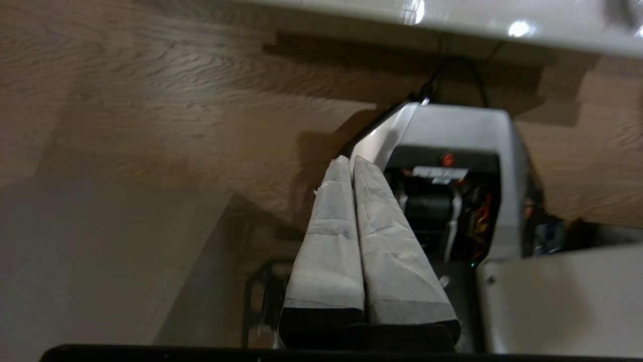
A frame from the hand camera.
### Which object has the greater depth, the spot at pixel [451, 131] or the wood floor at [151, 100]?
The wood floor at [151, 100]

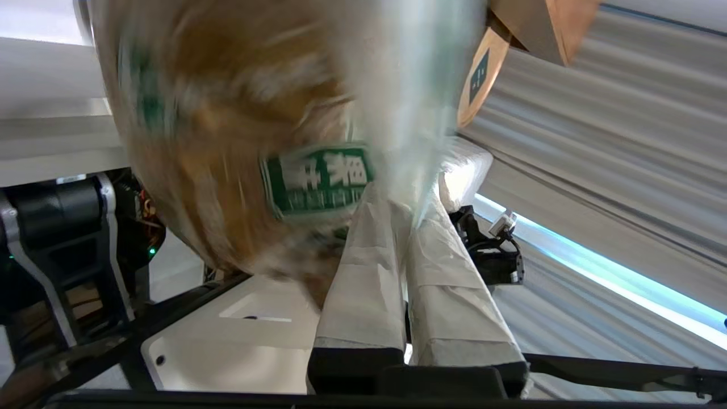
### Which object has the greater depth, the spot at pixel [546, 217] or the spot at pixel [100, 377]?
The spot at pixel [546, 217]

